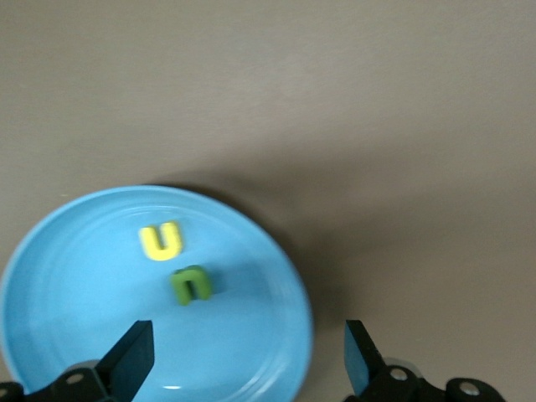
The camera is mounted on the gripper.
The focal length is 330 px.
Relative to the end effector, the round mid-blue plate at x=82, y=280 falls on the left.
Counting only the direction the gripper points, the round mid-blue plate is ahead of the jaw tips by 5.6 cm.
